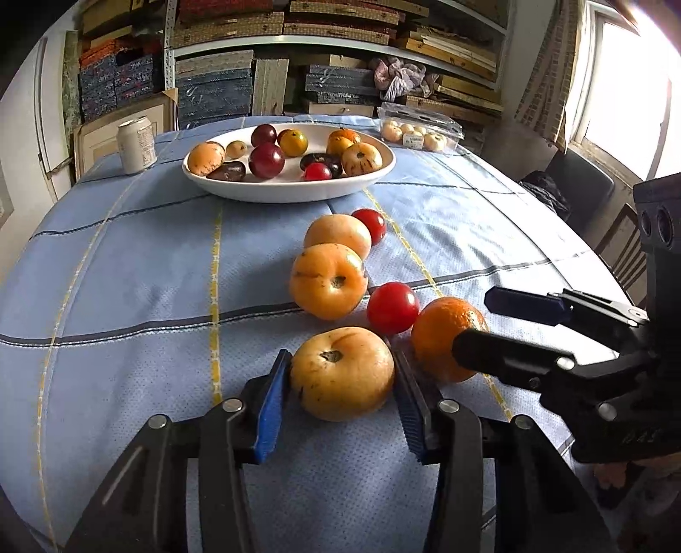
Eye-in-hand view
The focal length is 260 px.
width of the red tomato seen at (393, 306) in scene: 0.031 meters
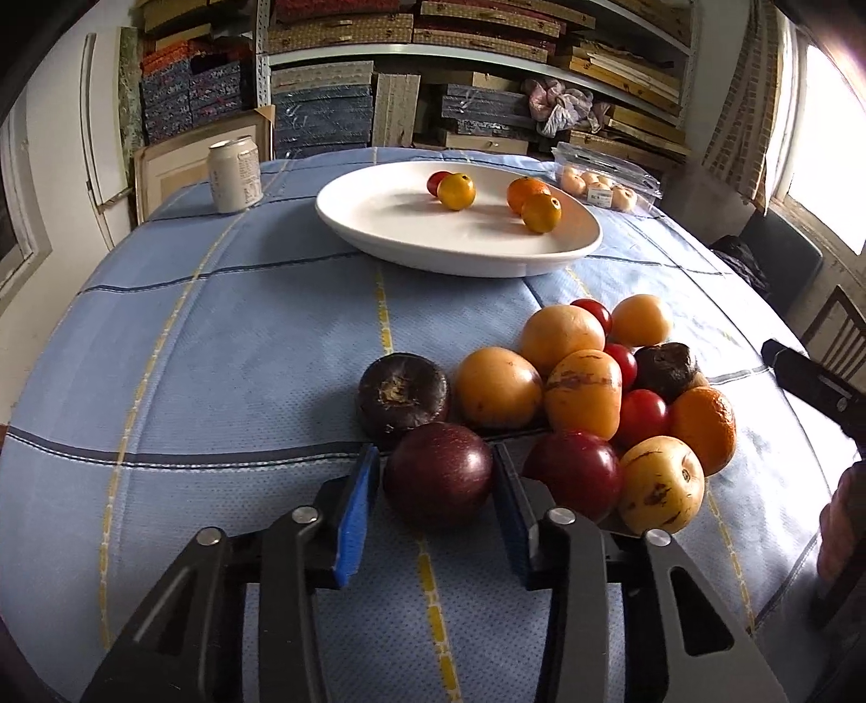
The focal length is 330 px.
width of the dark round fruit seen at (437, 479) in scene: 0.036 meters
